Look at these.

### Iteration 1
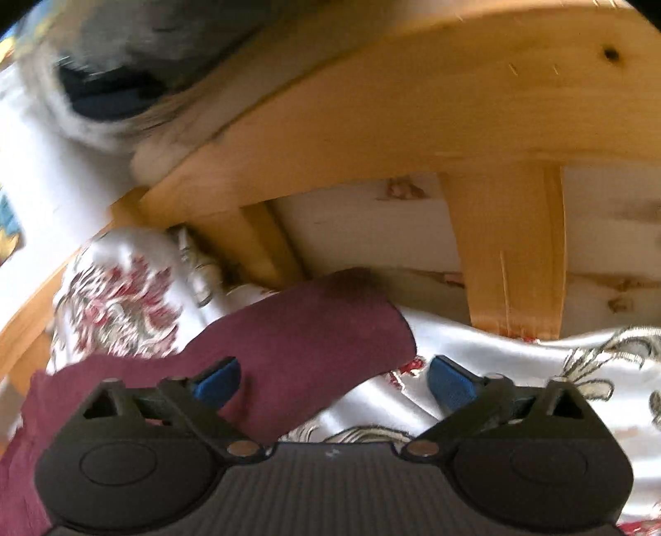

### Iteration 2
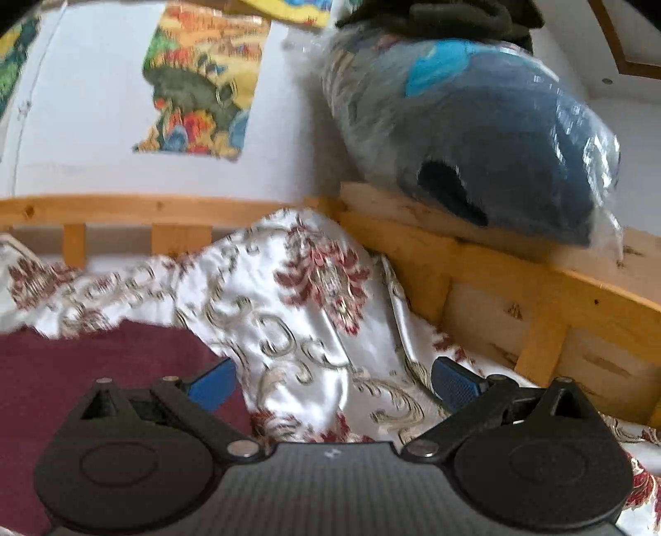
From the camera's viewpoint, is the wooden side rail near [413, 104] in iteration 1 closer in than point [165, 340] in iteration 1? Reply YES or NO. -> YES
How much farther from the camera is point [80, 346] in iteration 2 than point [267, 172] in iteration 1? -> 3.5 inches
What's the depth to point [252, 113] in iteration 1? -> 5.3 inches
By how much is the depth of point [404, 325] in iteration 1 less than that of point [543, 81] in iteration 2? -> 2.6 inches
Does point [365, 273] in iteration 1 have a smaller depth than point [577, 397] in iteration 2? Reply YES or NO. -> NO
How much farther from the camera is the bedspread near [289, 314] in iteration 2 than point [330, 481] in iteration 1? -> 12.9 inches
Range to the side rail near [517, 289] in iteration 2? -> 12.4 inches
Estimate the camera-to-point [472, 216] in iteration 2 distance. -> 12.0 inches
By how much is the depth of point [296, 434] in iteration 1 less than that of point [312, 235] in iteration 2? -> 12.7 inches
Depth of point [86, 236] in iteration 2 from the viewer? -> 17.1 inches
